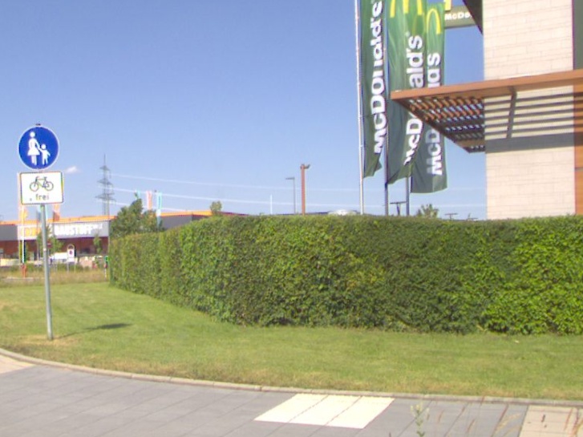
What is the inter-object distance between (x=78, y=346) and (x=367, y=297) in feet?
13.7

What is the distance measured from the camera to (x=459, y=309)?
11.0 m

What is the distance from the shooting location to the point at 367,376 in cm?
791

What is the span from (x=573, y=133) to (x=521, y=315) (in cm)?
659

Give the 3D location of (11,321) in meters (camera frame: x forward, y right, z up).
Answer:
(12.80, -4.76, -1.69)

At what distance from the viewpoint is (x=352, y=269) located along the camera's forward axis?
38.1 ft

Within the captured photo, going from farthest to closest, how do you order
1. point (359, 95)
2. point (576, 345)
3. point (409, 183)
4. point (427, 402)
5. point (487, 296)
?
point (409, 183) > point (359, 95) > point (487, 296) > point (576, 345) > point (427, 402)

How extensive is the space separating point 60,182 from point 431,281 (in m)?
5.25

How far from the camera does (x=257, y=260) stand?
1229 cm

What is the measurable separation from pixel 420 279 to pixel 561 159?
20.7 feet

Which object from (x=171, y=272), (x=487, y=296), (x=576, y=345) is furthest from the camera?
(x=171, y=272)

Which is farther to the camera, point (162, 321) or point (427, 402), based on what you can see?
point (162, 321)

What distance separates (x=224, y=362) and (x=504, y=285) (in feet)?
13.3

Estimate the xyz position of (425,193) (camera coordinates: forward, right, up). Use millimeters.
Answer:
(31313, 4918, 869)

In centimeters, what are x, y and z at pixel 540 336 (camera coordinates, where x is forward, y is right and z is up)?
(1057, 307, -145)

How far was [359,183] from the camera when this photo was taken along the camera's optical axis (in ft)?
82.2

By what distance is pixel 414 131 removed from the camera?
28291 millimetres

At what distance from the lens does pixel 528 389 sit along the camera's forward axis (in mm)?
7279

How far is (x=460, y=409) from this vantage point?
668cm

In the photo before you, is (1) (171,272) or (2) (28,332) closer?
(2) (28,332)

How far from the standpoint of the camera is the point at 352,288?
11753 mm

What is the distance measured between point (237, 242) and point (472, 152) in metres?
15.0
